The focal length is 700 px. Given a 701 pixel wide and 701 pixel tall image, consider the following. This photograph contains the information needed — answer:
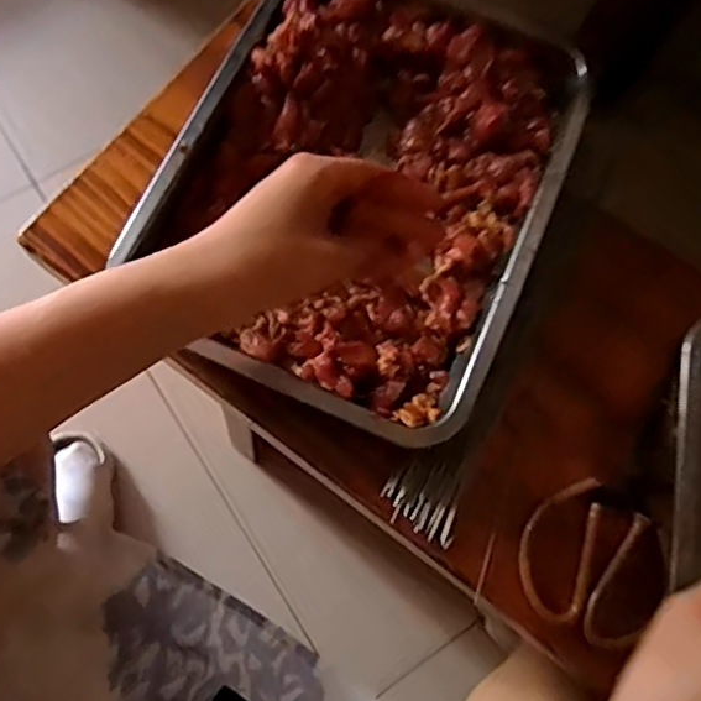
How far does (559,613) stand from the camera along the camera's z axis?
1.521 ft

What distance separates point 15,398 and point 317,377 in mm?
207

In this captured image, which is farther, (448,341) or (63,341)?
(448,341)

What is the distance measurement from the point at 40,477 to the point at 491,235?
348mm

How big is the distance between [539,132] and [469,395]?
0.219m

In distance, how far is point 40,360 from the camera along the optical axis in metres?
0.319

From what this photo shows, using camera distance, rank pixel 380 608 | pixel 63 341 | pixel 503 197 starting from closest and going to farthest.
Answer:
1. pixel 63 341
2. pixel 503 197
3. pixel 380 608

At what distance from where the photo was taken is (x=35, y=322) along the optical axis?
0.314m

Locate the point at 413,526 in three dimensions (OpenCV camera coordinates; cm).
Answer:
(4.2, 11.7, 47.3)

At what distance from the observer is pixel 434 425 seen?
460mm

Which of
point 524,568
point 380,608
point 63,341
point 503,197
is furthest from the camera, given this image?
point 380,608

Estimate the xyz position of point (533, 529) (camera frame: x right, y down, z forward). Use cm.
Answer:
(12.2, 12.0, 48.0)

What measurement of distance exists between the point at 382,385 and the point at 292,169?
0.183 m

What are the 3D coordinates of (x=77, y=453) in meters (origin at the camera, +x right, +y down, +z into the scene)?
(-0.329, 0.123, 0.829)

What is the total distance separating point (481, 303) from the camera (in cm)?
50.4

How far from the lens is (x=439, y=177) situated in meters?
0.533

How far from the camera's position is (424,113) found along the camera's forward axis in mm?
549

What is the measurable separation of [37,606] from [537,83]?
526 millimetres

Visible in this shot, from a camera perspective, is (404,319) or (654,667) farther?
(404,319)

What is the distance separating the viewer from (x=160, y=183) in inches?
19.42

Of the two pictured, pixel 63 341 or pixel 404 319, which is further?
pixel 404 319

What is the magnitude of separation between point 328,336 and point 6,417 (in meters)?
0.218

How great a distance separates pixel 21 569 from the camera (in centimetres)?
40.7
